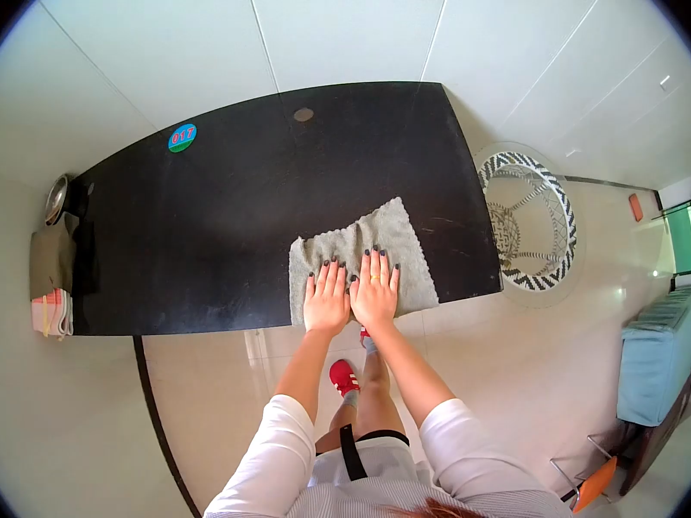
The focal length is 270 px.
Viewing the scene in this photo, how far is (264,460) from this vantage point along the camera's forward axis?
217mm

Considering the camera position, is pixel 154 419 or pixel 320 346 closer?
pixel 320 346

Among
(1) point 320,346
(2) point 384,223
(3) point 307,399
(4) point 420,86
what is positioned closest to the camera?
(3) point 307,399

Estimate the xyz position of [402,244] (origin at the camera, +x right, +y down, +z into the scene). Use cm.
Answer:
(11.8, -3.0, 53.9)

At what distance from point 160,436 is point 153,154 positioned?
5.146 feet

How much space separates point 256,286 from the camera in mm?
528

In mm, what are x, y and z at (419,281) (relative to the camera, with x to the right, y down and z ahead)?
(150, 45, 522)

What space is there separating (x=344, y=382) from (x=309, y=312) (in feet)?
2.59

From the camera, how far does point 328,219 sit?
54.7 centimetres

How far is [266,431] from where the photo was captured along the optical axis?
0.25m

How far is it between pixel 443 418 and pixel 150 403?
1671 millimetres

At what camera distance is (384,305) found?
48.8 cm

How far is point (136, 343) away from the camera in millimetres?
1114

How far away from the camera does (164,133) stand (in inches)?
23.31

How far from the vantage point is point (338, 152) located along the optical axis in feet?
1.89

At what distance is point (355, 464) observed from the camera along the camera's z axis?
0.42 metres

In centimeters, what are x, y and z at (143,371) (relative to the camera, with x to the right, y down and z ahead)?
(-117.9, 64.1, 111.2)

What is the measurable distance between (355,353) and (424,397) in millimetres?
1020

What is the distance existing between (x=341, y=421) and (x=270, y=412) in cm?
69.3

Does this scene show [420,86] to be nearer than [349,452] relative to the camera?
No

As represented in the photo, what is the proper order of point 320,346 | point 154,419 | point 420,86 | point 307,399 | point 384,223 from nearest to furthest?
point 307,399, point 320,346, point 384,223, point 420,86, point 154,419

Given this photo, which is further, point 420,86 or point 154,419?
point 154,419

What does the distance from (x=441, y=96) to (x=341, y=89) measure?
0.911ft
